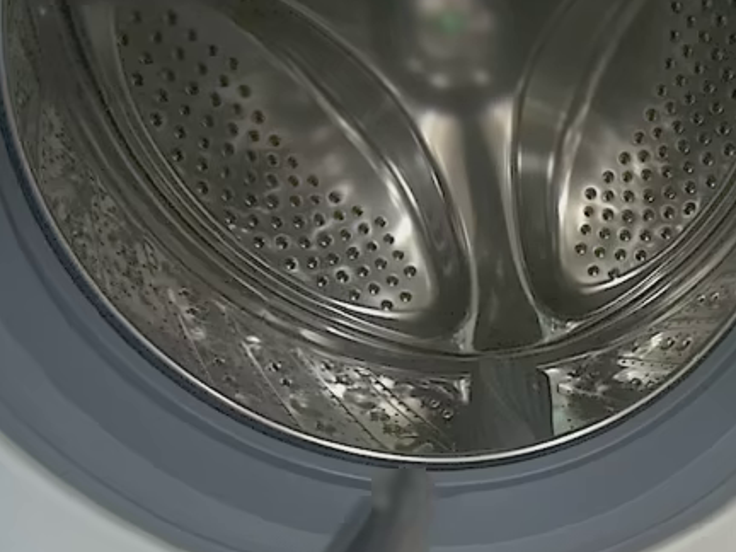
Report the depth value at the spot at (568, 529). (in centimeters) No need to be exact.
30 centimeters
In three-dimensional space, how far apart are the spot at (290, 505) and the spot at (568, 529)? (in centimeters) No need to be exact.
10 centimeters
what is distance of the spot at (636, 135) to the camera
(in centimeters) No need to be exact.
52 centimeters
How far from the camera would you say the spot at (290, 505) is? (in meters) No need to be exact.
0.32 meters
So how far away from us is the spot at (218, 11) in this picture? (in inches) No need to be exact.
21 inches
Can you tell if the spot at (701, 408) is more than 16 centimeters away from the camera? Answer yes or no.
yes
